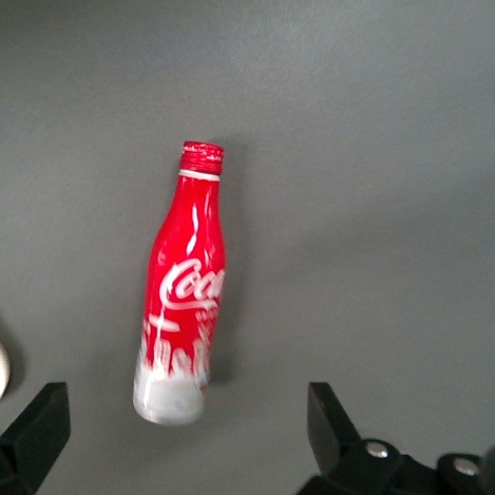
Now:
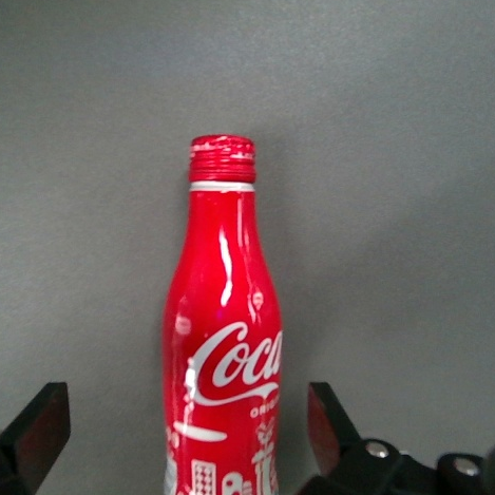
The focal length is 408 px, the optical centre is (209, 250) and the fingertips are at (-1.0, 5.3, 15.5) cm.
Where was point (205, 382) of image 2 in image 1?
[171, 293]
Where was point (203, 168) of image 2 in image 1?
[188, 162]
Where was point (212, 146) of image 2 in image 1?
[196, 149]
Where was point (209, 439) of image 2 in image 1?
[169, 329]
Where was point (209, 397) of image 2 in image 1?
[172, 303]
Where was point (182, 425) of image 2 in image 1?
[153, 318]
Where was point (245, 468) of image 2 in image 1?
[188, 348]
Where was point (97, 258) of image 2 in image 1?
[111, 208]
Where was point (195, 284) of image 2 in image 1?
[173, 233]
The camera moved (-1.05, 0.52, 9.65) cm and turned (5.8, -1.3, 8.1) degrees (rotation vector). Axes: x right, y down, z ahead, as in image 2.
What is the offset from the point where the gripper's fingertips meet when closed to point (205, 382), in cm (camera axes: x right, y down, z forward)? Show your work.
In image 1: (171, 293)
Lens distortion: small
With the camera's turn undone = (171, 293) rotated by (-5.8, 1.3, -8.1) degrees = (189, 339)
Disparity in y = 339 - 382 = -43 px
Pixels from centre = 339 - 250 = 89 px
Depth = (focal length * move down - pixels from centre * move ahead) / disparity = (408 * 0.52 - 89 * 9.65) / (-43) = (212.16 - 858.85) / (-43) = -646.69 / (-43) = 15.0 cm
Right of the camera = (x - centre x) * depth / focal length = (205 - 209) * 15.0 / 408 = -0.1 cm
Down from the camera = (y - centre y) * depth / focal length = (382 - 250) * 15.0 / 408 = 4.9 cm
From the fingertips = (right, down, depth) - fingertips = (-0.1, 4.9, 15.0) - (-1.0, 5.3, 15.5) = (0.9, -0.4, -0.5) cm
Would closing now pinch that exact spot? yes
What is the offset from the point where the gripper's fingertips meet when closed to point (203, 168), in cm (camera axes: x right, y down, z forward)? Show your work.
In image 1: (188, 162)
Lens distortion: small
With the camera's turn undone = (188, 162) rotated by (-5.8, 1.3, -8.1) degrees = (188, 207)
Disparity in y = 207 - 168 = 39 px
Pixels from centre = 207 - 250 = -43 px
Depth = (focal length * move down - pixels from centre * move ahead) / disparity = (408 * 0.52 - (-43) * 9.65) / 39 = (212.16 - (-414.95)) / 39 = 627.11 / 39 = 16.1 cm
Right of the camera = (x - centre x) * depth / focal length = (203 - 209) * 16.1 / 408 = -0.2 cm
Down from the camera = (y - centre y) * depth / focal length = (168 - 250) * 16.1 / 408 = -3.2 cm
From the fingertips = (right, down, depth) - fingertips = (-0.2, -3.2, 16.1) - (-1.0, 5.3, 15.5) = (0.8, -8.5, 0.6) cm
Would closing now pinch that exact spot? no
